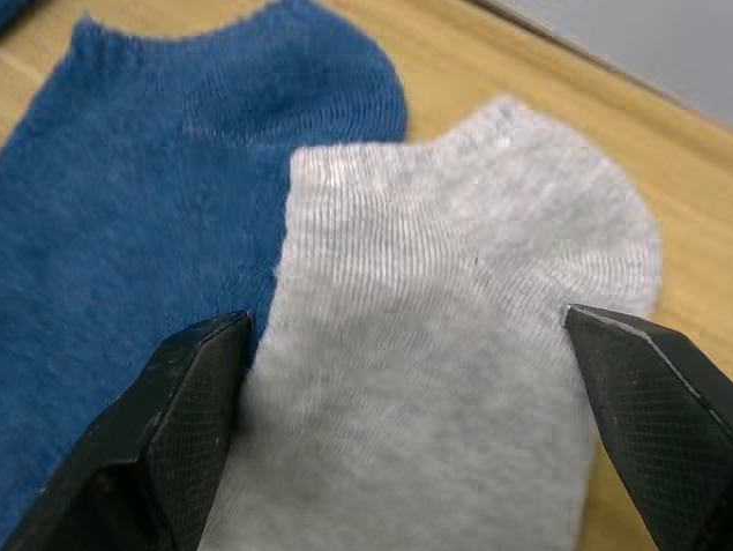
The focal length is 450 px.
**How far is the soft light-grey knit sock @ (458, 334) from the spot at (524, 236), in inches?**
1.1 in

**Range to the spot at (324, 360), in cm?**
8.8 cm

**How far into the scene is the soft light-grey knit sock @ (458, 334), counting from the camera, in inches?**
3.7 in

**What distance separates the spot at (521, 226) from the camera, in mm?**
104 mm

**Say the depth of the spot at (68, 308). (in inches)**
4.0 in

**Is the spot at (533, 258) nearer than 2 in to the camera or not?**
no

